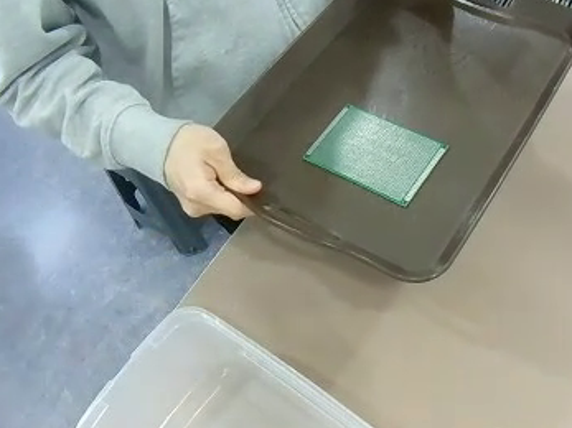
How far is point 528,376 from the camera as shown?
56.1 cm

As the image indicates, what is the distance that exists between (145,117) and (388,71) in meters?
0.263

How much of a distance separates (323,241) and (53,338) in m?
1.550

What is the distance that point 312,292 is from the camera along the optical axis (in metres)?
0.682

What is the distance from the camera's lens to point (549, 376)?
0.555m

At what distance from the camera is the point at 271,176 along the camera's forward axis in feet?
1.996

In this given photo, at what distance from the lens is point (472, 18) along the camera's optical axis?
25.39 inches

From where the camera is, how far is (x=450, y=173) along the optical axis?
542 mm

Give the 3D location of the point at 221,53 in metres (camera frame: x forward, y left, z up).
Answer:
(0.686, 0.077, 0.191)

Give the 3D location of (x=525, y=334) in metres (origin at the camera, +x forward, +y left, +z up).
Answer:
(0.587, -0.253, -0.126)

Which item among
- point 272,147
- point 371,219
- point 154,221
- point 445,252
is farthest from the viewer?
point 154,221

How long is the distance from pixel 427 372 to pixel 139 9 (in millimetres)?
502

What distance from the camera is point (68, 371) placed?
5.691 feet

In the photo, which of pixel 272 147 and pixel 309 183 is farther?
pixel 272 147

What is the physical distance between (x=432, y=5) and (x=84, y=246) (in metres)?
1.628

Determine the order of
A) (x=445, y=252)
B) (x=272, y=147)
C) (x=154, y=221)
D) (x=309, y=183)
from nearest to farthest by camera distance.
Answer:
(x=445, y=252), (x=309, y=183), (x=272, y=147), (x=154, y=221)

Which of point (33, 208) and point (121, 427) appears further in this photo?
point (33, 208)

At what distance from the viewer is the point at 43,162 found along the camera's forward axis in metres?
2.309

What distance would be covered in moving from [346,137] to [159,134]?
0.616 feet

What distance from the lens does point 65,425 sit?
5.354 ft

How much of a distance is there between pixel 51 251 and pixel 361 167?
1.730 meters

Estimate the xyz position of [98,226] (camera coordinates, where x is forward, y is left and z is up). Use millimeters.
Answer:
(2034, 664, -36)

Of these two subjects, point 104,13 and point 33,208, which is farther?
point 33,208
